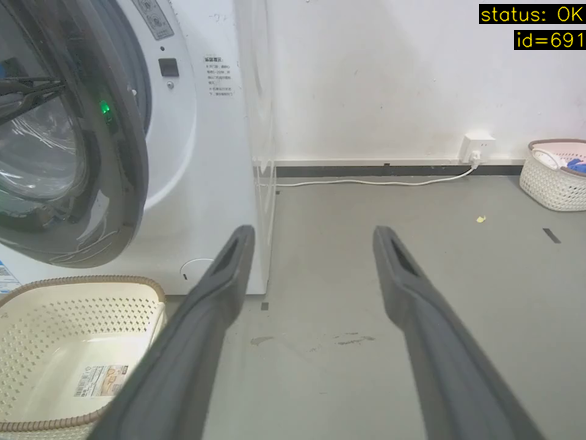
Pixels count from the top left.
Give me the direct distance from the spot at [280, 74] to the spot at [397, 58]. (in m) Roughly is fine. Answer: Roughly 0.35m.
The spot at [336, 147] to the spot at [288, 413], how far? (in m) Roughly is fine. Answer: 0.79m or so.
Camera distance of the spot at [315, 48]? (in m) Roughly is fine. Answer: Depth: 0.84m.
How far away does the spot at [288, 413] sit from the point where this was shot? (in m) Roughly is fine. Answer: 0.51m from the camera.
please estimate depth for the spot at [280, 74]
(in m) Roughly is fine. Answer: 0.89m, roughly.
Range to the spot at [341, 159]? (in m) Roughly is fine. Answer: Depth: 1.05m.
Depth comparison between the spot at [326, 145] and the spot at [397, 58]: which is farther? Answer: The more distant is the spot at [326, 145].
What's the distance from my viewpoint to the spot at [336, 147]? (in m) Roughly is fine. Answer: Its depth is about 1.02m.
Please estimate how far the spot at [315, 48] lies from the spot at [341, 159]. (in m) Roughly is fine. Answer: About 0.36m apart.
